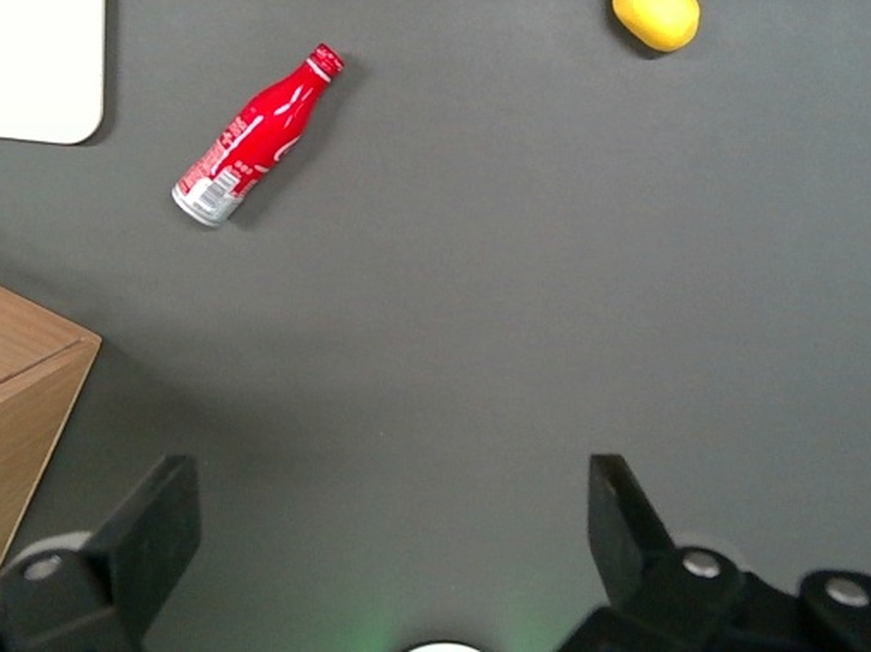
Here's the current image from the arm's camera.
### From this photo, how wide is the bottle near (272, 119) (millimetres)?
50 mm or so.

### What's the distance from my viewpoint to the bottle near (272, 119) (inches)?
I'd say 22.1 in.

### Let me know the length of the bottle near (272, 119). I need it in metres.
around 0.189 m

